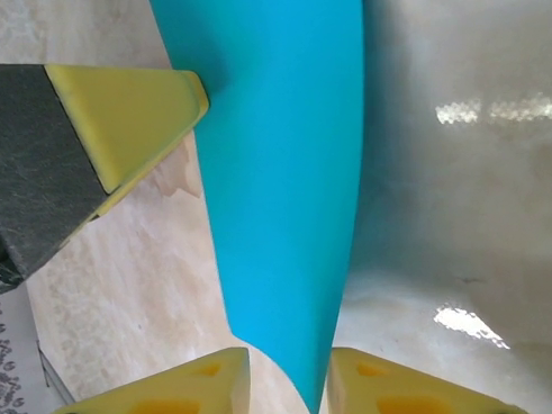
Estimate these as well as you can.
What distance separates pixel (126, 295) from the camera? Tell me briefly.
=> 0.279 m.
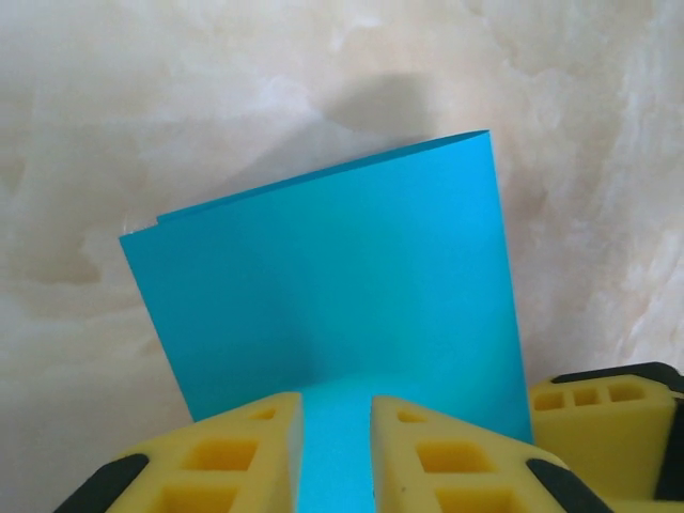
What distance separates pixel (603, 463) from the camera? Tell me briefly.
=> 0.123 m.
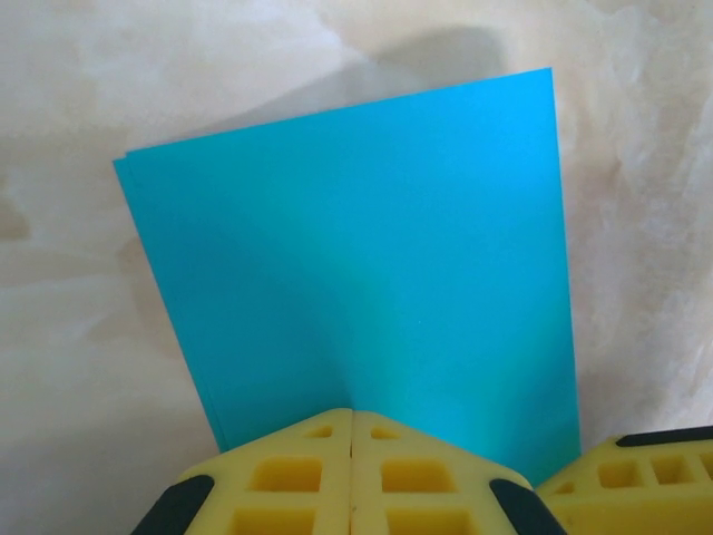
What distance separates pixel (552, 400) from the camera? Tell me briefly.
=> 0.119 m.
